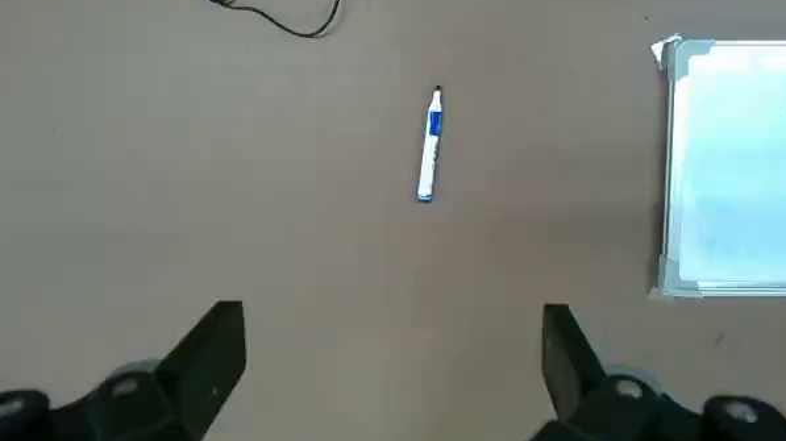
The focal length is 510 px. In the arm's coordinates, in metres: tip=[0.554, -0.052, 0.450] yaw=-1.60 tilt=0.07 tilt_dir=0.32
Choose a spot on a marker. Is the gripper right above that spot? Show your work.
Marker: at (429, 145)
Going straight down, the gripper lands at: (431, 164)
Offset right in the image ≈ -0.002 m
Offset up in the image ≈ 0.023 m
Image right, in the arm's axes = (cos(yaw), sin(yaw)) = (cos(-1.60), sin(-1.60)) = (-0.029, -1.000)
Image up, in the arm's axes = (-sin(yaw), cos(yaw)) = (1.000, -0.029)
Move = offset right × image right + offset up × image up = -0.002 × (-0.029, -1.000) + 0.023 × (1.000, -0.029) = (0.023, 0.001) m
Target = tip + move = (0.554, -0.052) + (0.023, 0.001) = (0.577, -0.051) m
Distance to move = √(0.023² + 0.001²) = 0.023 m
Lined up (within 0.02 m)? 0.023 ≥ 0.02, so no
